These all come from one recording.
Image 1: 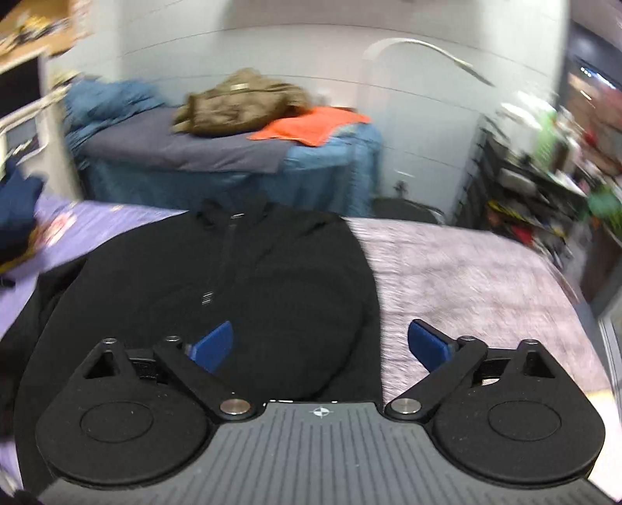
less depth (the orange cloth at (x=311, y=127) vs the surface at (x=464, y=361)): the surface at (x=464, y=361)
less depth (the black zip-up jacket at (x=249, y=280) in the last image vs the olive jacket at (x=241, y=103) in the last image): the black zip-up jacket
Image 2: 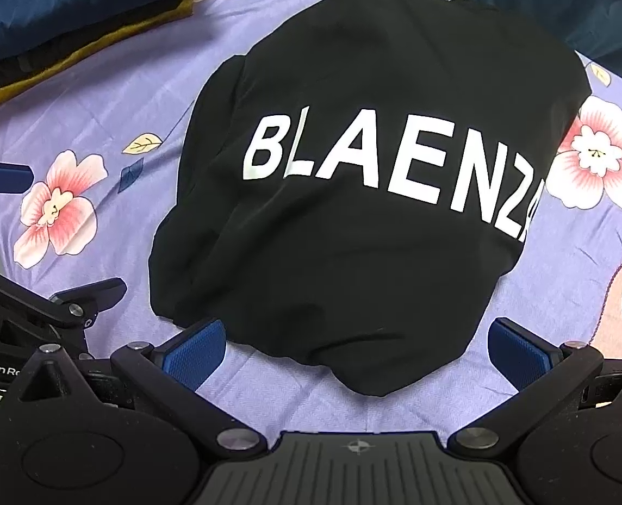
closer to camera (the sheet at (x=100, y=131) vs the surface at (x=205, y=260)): the surface at (x=205, y=260)
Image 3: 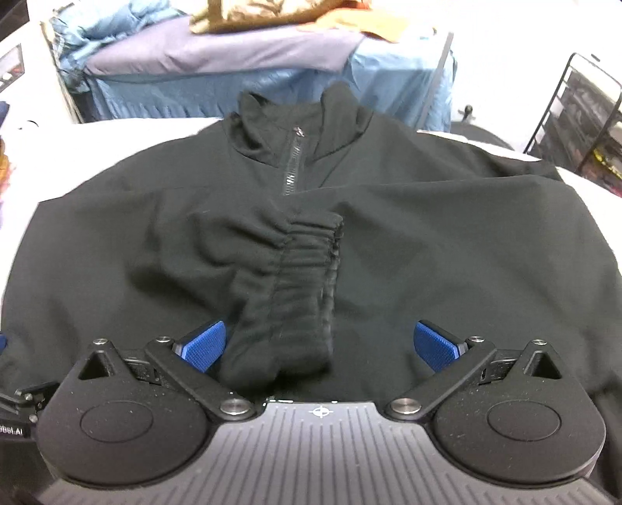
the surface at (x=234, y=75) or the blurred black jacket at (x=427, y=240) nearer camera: the blurred black jacket at (x=427, y=240)
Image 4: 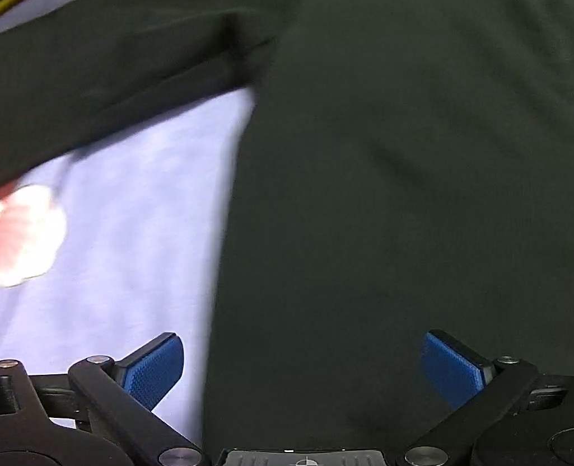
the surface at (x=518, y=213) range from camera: 0.244 meters
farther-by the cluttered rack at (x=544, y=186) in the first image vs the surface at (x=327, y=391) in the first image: 0.387 meters
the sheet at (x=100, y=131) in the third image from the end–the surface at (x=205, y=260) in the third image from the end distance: 0.262 meters
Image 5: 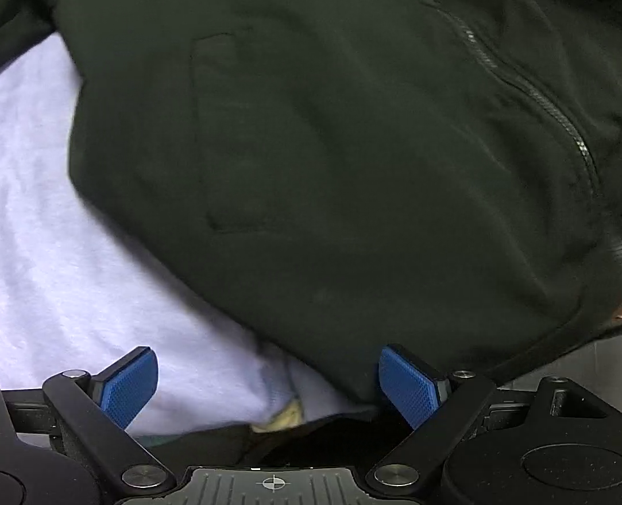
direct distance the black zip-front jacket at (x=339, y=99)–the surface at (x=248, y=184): 0.073 meters
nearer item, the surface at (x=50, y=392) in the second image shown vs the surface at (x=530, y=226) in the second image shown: the surface at (x=50, y=392) in the second image shown
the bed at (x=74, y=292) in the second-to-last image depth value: 0.249 meters
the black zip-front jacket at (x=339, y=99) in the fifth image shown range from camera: 0.232 meters
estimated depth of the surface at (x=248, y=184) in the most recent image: 0.210 meters
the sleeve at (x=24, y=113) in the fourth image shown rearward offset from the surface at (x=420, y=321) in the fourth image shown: 0.054 meters
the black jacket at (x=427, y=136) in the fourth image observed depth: 0.268 meters
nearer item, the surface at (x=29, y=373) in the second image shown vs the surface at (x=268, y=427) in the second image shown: the surface at (x=29, y=373) in the second image shown
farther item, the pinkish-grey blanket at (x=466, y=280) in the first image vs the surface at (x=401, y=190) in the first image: the surface at (x=401, y=190) in the first image
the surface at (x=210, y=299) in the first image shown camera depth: 0.397 meters
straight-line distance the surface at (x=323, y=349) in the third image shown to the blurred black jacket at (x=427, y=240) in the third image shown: 0.114 meters
